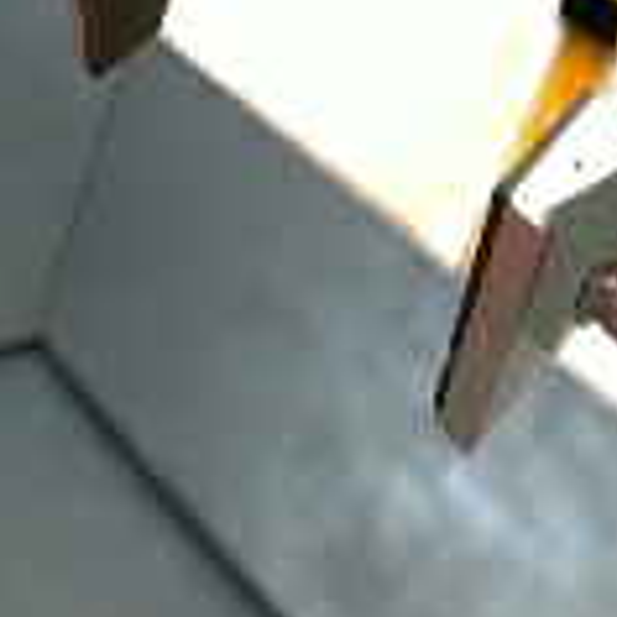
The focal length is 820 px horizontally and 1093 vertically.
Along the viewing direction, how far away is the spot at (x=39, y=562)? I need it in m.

0.402 metres.

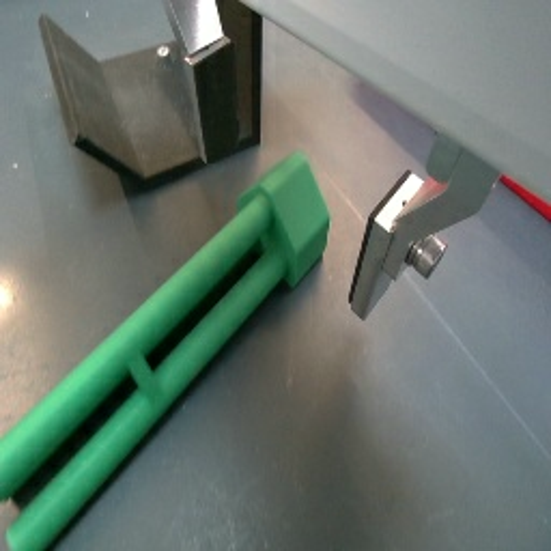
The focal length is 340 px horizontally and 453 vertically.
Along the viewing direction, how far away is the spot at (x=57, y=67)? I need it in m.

0.191 metres.

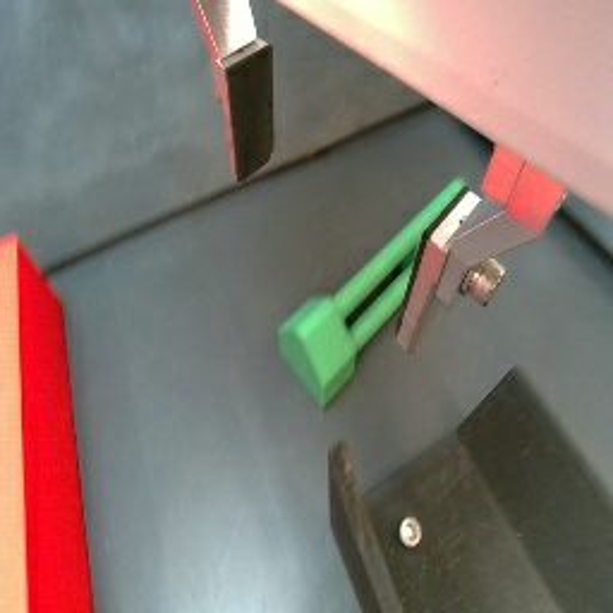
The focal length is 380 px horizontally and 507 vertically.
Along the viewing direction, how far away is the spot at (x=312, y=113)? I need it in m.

0.315 metres.

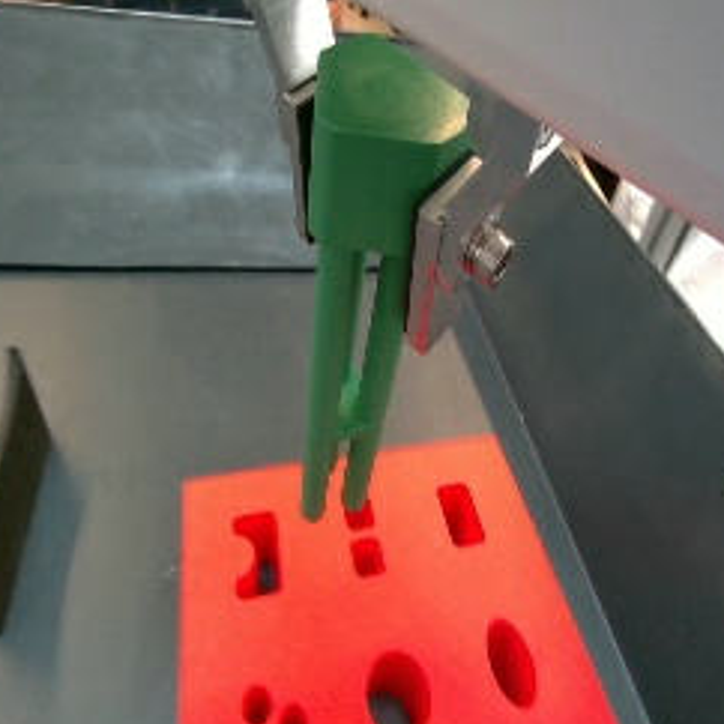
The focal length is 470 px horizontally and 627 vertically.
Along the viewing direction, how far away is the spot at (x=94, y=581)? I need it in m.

0.311 metres.

